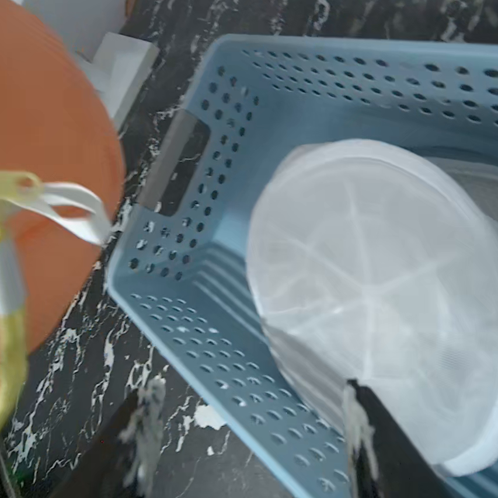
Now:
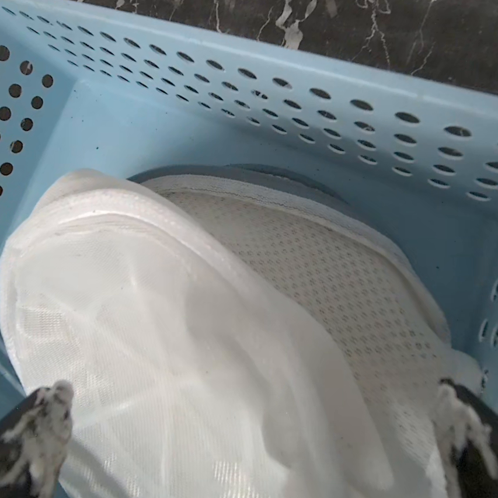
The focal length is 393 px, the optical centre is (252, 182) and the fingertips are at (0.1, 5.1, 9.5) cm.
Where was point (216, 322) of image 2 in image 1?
[425, 228]
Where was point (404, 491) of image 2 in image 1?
out of view
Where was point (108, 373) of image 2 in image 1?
[321, 289]
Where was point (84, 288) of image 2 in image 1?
[312, 220]
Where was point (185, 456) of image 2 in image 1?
[385, 345]
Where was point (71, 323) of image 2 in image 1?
[296, 252]
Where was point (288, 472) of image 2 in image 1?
[484, 334]
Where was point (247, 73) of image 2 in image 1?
[430, 67]
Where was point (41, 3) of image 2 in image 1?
[273, 40]
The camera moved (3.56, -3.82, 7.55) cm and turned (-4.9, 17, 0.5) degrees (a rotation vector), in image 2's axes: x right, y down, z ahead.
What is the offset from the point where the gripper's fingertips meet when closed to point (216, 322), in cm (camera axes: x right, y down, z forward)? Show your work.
Match in image 1: (425, 228)
Lens distortion: small
Corrected for the turn = (425, 228) rotated by (4.9, -17, -0.5) degrees = (298, 191)
Disparity in y = 191 - 322 = -131 px
Pixels from centre = 191 - 182 = 9 px
Depth = (focal length * move down - pixels from centre * move ahead) / disparity = (393 * (-3.82) - 9 * 7.55) / (-131) = (-1501.26 - 67.95) / (-131) = -1569.21 / (-131) = 12.0 cm
Right of the camera ≈ -1.1 cm
Down from the camera ≈ 4.0 cm
Offset = (right, down, depth) - fingertips = (-1.1, 4.0, 12.0) - (0.1, 5.1, 9.5) = (-1.2, -1.1, 2.5) cm
Would the fingertips close on that exact spot? no
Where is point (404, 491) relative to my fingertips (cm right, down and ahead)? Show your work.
Match in image 1: out of view, so can't triangulate
Estimated depth ≈ 11.7 cm
Right of the camera ≈ 4.6 cm
Down from the camera ≈ 8.6 cm
Offset = (right, down, depth) - fingertips = (4.6, 8.6, 11.7) - (0.1, 5.1, 9.5) = (4.5, 3.5, 2.2) cm
Would the fingertips close on that exact spot? no
